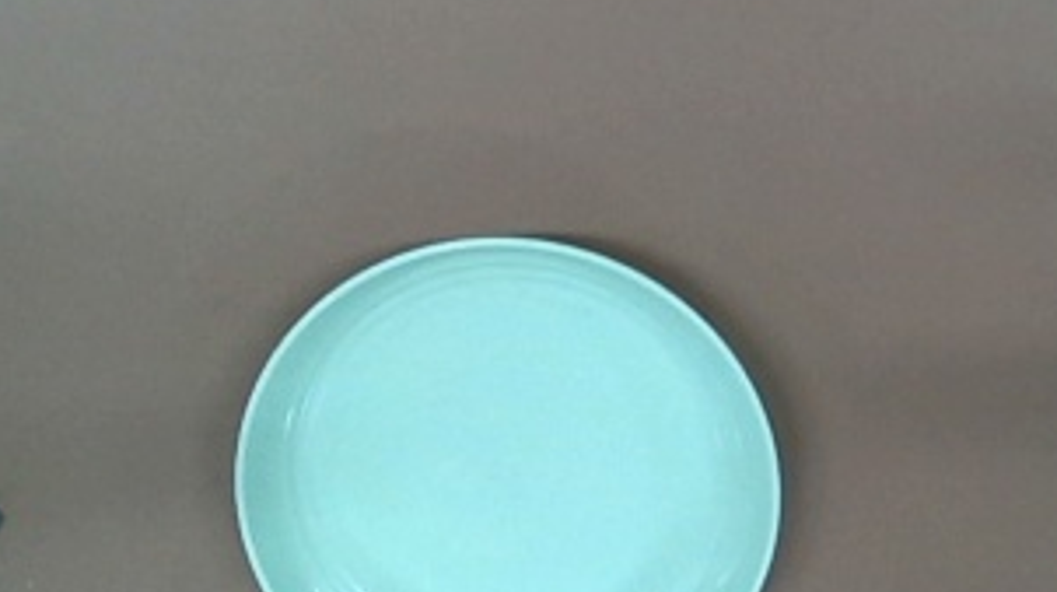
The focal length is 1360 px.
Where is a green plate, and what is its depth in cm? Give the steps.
Location: (505, 488)
Edge pixels: (236, 488), (782, 488)
Span in the image = 782 − 236 = 546 px
Real span ≈ 19.9 cm
Distance from the camera = focal length × real span / span in the image = 1360 × 19.9 / 546 = 49.6 cm
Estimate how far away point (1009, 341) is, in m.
0.498
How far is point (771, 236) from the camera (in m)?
0.489
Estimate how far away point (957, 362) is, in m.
0.500
